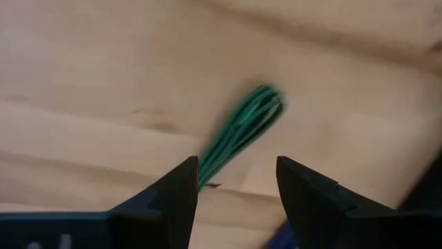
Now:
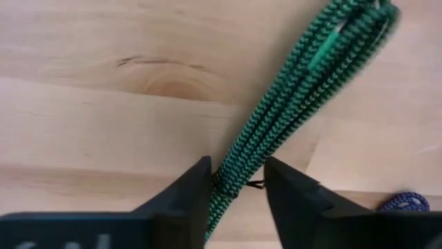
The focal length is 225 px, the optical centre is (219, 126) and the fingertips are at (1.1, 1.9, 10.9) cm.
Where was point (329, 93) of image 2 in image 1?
[253, 137]
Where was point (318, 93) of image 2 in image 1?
[246, 137]
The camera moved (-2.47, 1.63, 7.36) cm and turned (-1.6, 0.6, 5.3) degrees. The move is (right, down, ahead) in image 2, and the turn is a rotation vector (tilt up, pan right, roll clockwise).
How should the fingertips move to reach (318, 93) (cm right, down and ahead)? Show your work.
Same point in image 1: (246, 137)
Lens distortion: small
Corrected for the turn = (246, 137) rotated by (1.6, -0.6, -5.3) degrees = (244, 128)
Disparity in x = 244 - 318 = -74 px
Pixels from centre = 244 - 219 = 25 px
Depth = (focal length * move right - pixels from centre * move ahead) / disparity = (225 * (-2.47) - 25 * 7.36) / (-74) = (-555.75 - 184) / (-74) = -739.75 / (-74) = 10.0 cm
Right of the camera = (x - centre x) * depth / focal length = (318 - 219) * 10.0 / 225 = 4.4 cm
Down from the camera = (y - centre y) * depth / focal length = (93 - 126) * 10.0 / 225 = -1.5 cm
From the fingertips = (right, down, depth) - fingertips = (4.4, -1.5, 10.0) - (1.1, 1.9, 10.9) = (3.3, -3.4, -0.9) cm
Between the fingers? no
